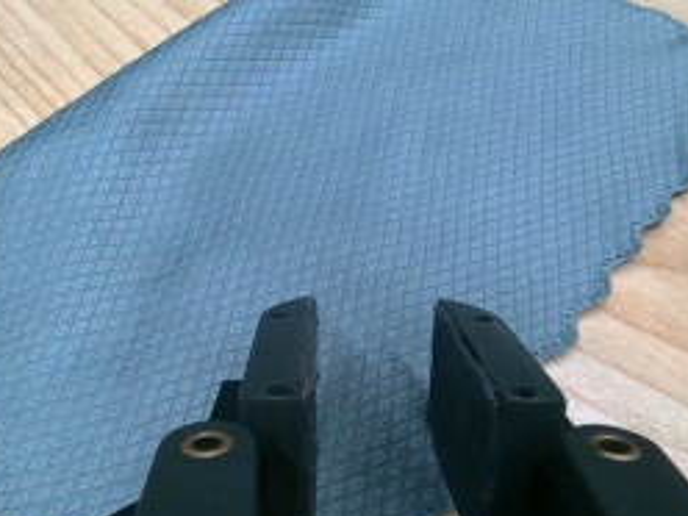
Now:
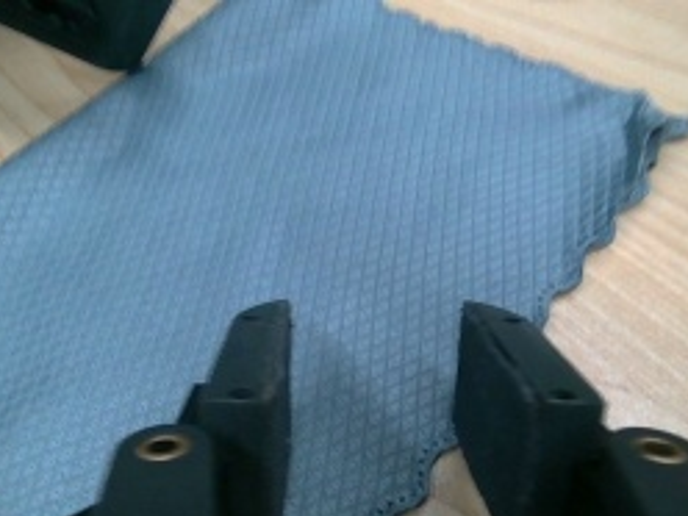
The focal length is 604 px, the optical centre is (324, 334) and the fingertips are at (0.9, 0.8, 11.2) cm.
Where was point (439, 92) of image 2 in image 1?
[555, 26]
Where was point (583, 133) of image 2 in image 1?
out of view
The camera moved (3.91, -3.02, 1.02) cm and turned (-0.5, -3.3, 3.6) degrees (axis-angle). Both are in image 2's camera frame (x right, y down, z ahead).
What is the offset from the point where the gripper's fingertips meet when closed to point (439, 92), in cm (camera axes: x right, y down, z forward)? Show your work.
Match in image 1: (555, 26)
Lens distortion: small
Without the rotation = (555, 26) rotated by (0.5, 3.3, -3.6) degrees = (576, -3)
Shift in x = 576 - 439 = 137 px
Pixels from centre = 576 - 324 = 252 px
Depth = (focal length * move right - pixels from centre * move ahead) / shift = (604 * 3.91 - 252 * 1.02) / 137 = (2361.64 - 257.04) / 137 = 2104.6 / 137 = 15.4 cm
Right of the camera = (x - centre x) * depth / focal length = (439 - 324) * 15.4 / 604 = 2.9 cm
Down from the camera = (y - centre y) * depth / focal length = (92 - 334) * 15.4 / 604 = -6.2 cm
From the fingertips = (right, down, depth) - fingertips = (2.9, -6.2, 15.4) - (0.9, 0.8, 11.2) = (2.0, -7.0, 4.2) cm
Between the fingers? no
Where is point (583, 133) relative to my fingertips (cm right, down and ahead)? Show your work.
Match in image 1: out of view, so can't triangulate
Depth ~ 14.0 cm
Right of the camera = (x - centre x) * depth / focal length = (583 - 324) * 14.0 / 604 = 6.0 cm
Down from the camera = (y - centre y) * depth / focal length = (133 - 334) * 14.0 / 604 = -4.7 cm
From the fingertips = (right, down, depth) - fingertips = (6.0, -4.7, 14.0) - (0.9, 0.8, 11.2) = (5.1, -5.5, 2.8) cm
Between the fingers? no
